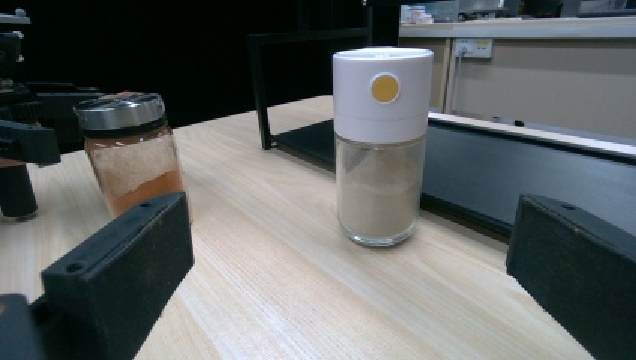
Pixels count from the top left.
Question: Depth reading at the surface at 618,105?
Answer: 1189 mm

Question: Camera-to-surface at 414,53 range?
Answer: 189 mm

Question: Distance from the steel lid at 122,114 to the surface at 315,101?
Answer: 478 mm

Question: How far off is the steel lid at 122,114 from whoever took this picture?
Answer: 210 mm

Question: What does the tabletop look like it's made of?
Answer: It looks like pale wood or a wood-effect laminate.

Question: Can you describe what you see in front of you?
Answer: Between my two dark gripper fingers I see a light wood-grain table with two jars of powder on it, along with a black frame and a dark flat panel behind them.

